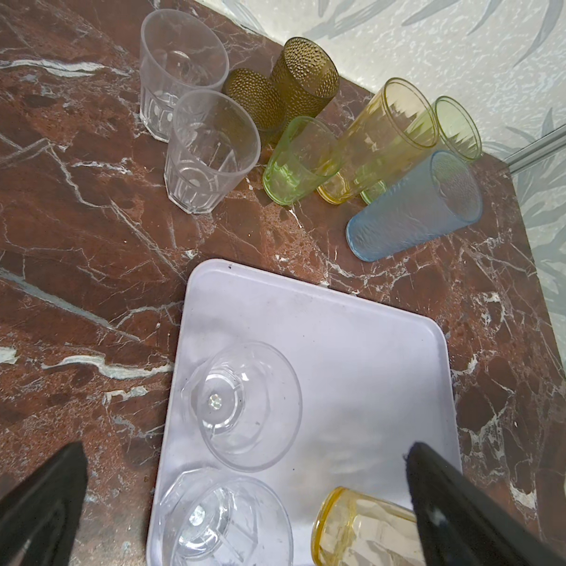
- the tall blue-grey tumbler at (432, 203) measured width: 7.3 cm
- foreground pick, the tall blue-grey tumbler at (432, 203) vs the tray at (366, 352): the tall blue-grey tumbler
